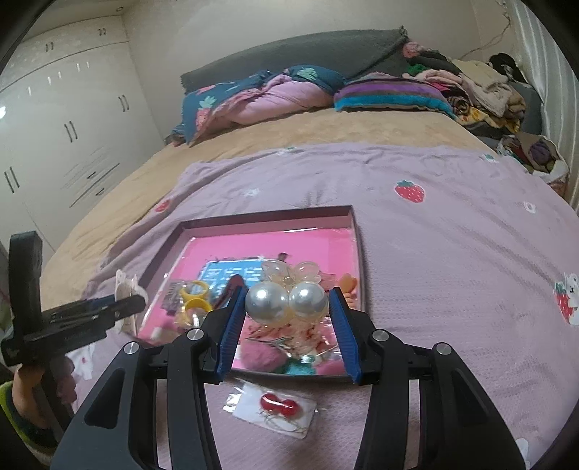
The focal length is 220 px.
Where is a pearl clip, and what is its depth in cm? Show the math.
Location: (286, 302)
Opposite edges: (247, 293), (325, 293)
Size in the image = 325 - 247 = 78 px
Actual size ≈ 4.0 cm
Depth = focal length × actual size / size in the image = 220 × 4.0 / 78 = 11.3 cm
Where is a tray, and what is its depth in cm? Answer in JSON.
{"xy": [356, 246], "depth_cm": 25.6}
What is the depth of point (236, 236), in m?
0.365
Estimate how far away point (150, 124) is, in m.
2.149
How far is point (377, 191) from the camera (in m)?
0.372
